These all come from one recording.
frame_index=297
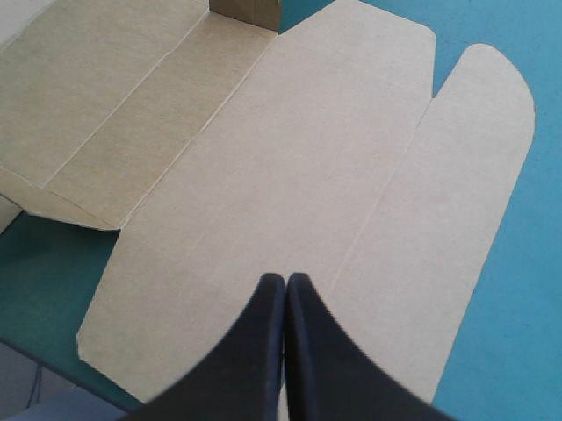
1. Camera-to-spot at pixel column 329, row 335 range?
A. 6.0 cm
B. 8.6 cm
B. 8.6 cm
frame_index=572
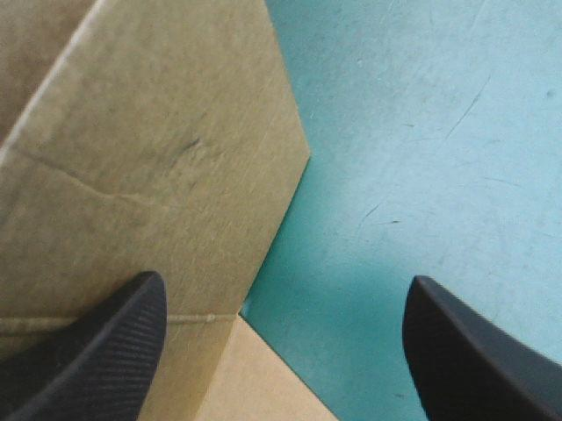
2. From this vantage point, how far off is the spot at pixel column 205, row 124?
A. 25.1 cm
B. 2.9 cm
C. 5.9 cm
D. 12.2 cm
D. 12.2 cm
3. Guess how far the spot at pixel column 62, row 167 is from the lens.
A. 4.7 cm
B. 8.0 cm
B. 8.0 cm
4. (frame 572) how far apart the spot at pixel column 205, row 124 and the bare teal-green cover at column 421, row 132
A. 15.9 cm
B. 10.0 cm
A. 15.9 cm
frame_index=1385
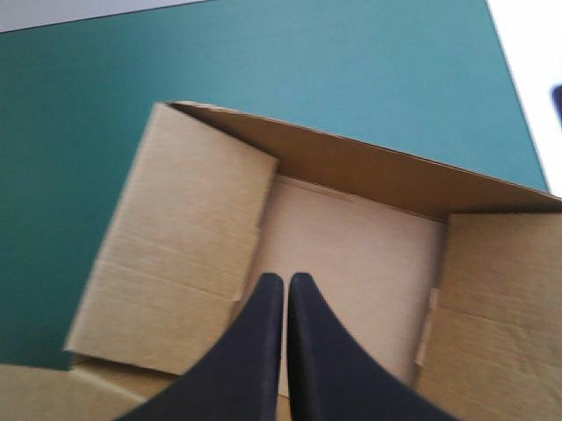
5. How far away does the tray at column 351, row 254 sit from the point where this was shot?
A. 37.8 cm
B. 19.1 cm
A. 37.8 cm
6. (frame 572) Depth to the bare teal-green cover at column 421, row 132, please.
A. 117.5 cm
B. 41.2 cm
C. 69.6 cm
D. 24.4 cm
D. 24.4 cm
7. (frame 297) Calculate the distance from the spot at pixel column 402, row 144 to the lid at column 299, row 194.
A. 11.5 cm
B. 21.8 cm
A. 11.5 cm
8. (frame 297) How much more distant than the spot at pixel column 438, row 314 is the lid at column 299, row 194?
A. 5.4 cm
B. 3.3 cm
A. 5.4 cm
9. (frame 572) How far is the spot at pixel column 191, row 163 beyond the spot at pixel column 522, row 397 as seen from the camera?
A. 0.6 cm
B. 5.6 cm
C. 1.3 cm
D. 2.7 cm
B. 5.6 cm
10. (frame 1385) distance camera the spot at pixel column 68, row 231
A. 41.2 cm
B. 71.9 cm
A. 41.2 cm
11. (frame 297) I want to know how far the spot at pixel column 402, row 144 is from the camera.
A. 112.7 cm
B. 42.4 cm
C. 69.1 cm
B. 42.4 cm
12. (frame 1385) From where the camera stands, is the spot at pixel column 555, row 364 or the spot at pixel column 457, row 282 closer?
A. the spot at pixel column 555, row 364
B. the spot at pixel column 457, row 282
A. the spot at pixel column 555, row 364
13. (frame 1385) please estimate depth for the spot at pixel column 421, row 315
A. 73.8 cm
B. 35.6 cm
B. 35.6 cm
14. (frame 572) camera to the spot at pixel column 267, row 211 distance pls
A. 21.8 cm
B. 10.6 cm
A. 21.8 cm
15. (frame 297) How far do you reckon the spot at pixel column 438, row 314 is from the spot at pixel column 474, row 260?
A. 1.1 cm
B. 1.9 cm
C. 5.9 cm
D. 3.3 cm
C. 5.9 cm
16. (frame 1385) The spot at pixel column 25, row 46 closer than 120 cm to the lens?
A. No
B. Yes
B. Yes
